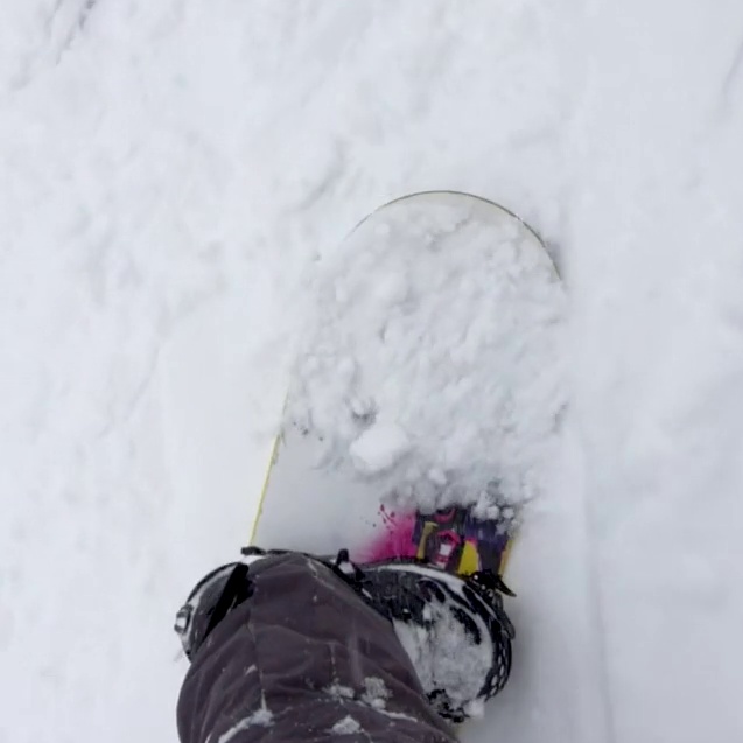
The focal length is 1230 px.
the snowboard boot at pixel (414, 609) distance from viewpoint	113.2 centimeters
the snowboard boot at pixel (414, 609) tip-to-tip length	29.0 centimeters
